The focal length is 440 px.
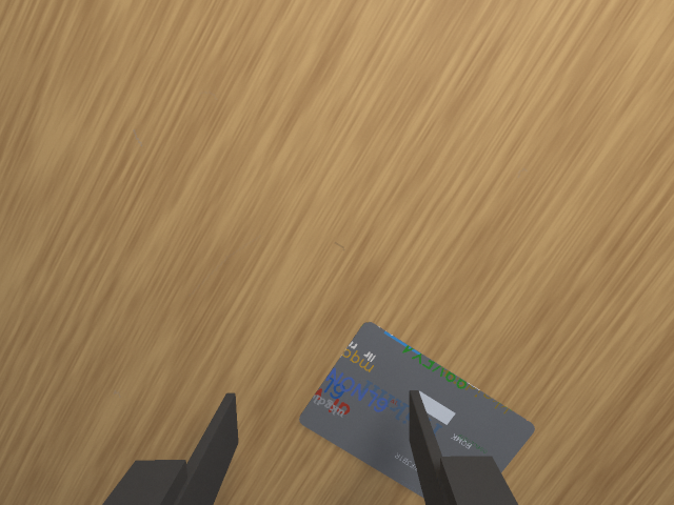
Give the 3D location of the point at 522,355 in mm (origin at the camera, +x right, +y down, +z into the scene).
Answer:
(76, 42, 179)

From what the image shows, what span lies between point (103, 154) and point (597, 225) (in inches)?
7.62

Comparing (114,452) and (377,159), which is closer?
(377,159)

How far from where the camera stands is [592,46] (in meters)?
0.16

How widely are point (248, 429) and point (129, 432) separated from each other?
52mm

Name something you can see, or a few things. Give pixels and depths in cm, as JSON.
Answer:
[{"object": "card", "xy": [379, 408], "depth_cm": 18.3}]

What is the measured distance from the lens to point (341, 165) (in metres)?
0.17

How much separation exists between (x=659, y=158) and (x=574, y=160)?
0.03m

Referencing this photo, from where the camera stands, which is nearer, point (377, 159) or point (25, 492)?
point (377, 159)

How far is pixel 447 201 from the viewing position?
16.9 centimetres

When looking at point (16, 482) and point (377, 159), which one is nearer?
point (377, 159)

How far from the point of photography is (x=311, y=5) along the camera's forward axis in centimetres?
15.9

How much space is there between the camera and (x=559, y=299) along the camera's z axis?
175 millimetres

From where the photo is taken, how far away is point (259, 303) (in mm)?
178

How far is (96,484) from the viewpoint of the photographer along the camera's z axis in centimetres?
19.4

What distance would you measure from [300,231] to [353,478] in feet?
0.36

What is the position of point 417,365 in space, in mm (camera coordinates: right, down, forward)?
(33, 47, 180)

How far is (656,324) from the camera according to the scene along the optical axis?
17.6cm
